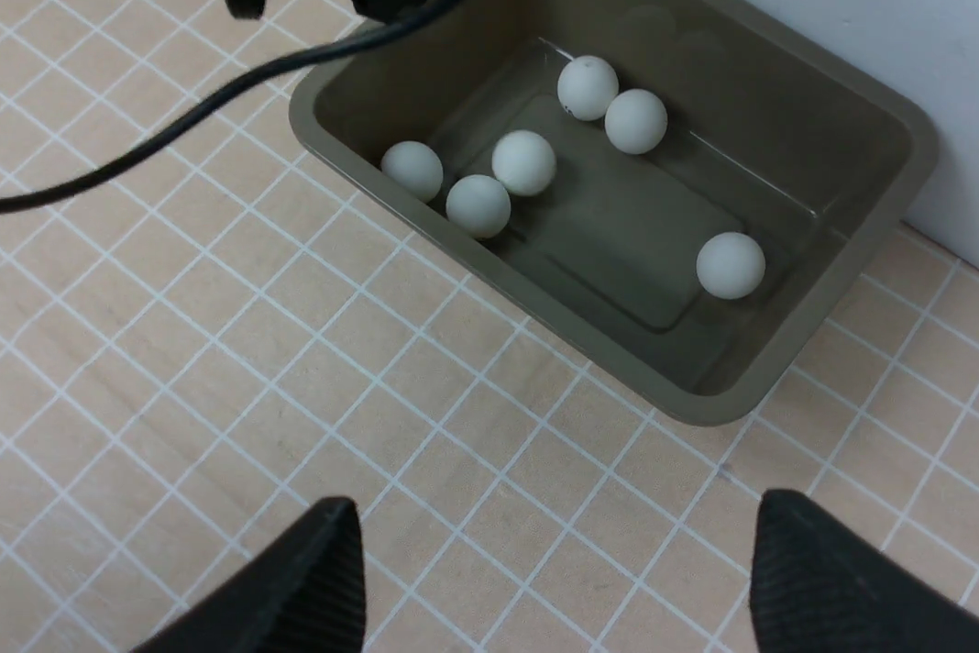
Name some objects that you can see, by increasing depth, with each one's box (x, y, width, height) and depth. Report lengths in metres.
- white ball: [697, 232, 68, 68]; 0.492 m
- white ball: [446, 175, 66, 64]; 0.505 m
- white ball: [381, 141, 63, 62]; 0.513 m
- white ball: [491, 130, 65, 66]; 0.520 m
- white ball: [605, 89, 63, 66]; 0.526 m
- white ball: [557, 56, 63, 65]; 0.537 m

